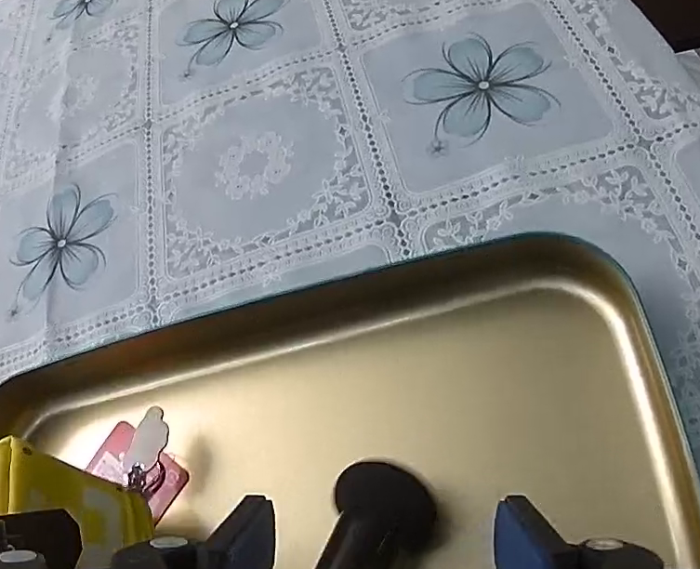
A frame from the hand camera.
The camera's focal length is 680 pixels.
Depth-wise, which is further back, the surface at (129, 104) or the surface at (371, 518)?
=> surface at (129, 104)
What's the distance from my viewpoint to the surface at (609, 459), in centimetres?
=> 24.2
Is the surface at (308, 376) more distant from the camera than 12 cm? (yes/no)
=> Yes.
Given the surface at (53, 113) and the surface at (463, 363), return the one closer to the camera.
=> surface at (463, 363)
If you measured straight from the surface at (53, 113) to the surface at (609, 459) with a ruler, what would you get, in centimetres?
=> 42.5
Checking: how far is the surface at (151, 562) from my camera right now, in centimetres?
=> 9.0
